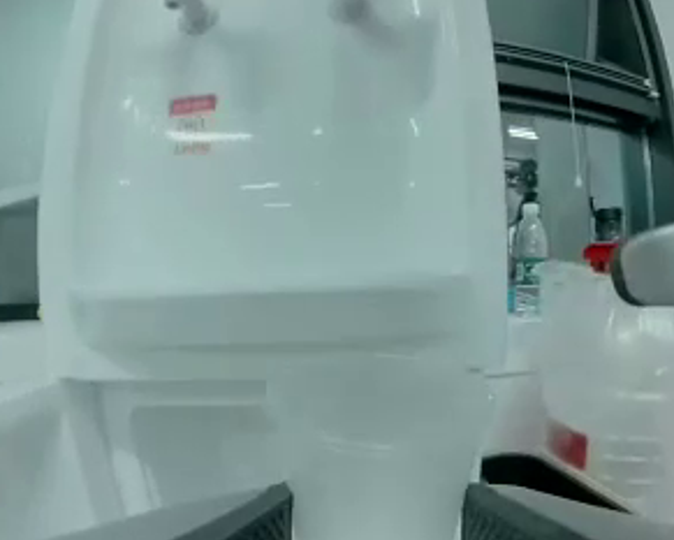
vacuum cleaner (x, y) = can't see any vacuum cleaner
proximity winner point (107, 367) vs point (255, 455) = point (107, 367)
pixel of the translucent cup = (371, 492)
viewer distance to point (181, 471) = 23 cm
